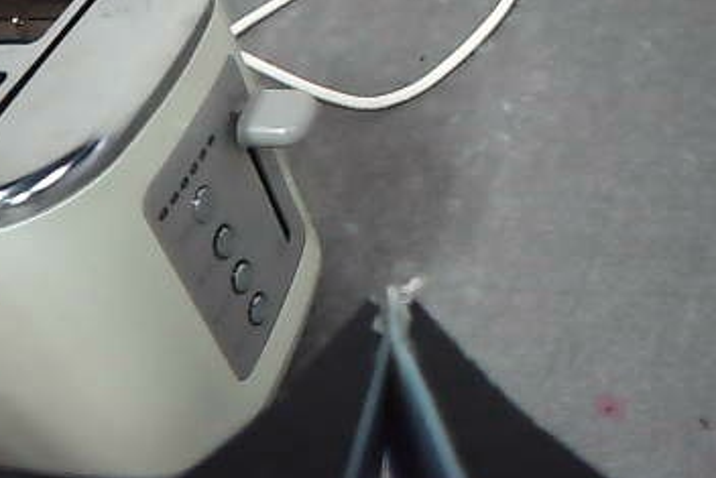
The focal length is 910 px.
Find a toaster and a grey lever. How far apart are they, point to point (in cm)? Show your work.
Toaster: at (31, 243), depth: about 28.2 cm
Grey lever: at (275, 121), depth: about 34.8 cm
Offset across the image: about 7.6 cm
Depth offset = 34.8 - 28.2 = 6.6 cm
Distance = sqrt(offset across the image^2 + depth offset^2) = sqrt(7.6^2 + 6.6^2) = 10.1 cm
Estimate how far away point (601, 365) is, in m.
0.40
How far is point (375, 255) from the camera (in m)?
0.47
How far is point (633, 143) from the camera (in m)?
0.49
